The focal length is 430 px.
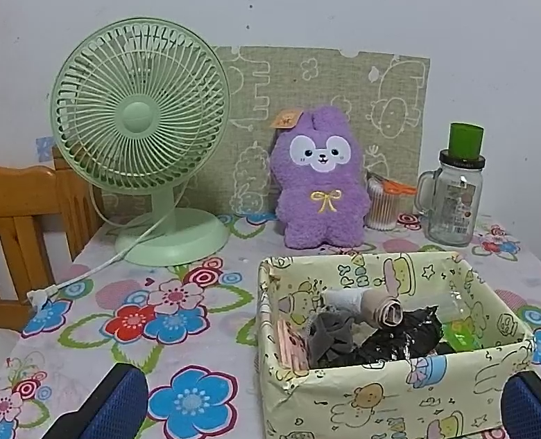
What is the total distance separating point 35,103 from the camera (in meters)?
0.654

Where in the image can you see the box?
[390,358]

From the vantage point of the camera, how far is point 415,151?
0.711 m

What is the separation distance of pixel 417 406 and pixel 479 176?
17.22 inches

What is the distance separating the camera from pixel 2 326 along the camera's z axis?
0.776m

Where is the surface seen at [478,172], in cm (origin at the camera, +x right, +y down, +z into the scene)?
(30.8, -7.5, 58.3)

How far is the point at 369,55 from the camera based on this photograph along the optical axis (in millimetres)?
650

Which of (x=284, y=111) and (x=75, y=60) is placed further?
(x=284, y=111)

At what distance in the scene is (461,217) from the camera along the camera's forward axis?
0.603m

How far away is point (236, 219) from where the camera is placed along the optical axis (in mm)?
717

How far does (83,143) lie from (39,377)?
266 millimetres

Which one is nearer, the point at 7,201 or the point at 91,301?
the point at 91,301

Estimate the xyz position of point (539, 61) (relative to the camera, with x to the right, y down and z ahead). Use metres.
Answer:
(0.489, -0.307, 0.642)

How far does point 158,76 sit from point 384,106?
0.393 m

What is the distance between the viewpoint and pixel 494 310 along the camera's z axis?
0.309 m

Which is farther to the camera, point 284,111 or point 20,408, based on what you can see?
point 284,111

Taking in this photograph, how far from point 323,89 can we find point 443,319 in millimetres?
433

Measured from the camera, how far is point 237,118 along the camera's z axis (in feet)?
2.257
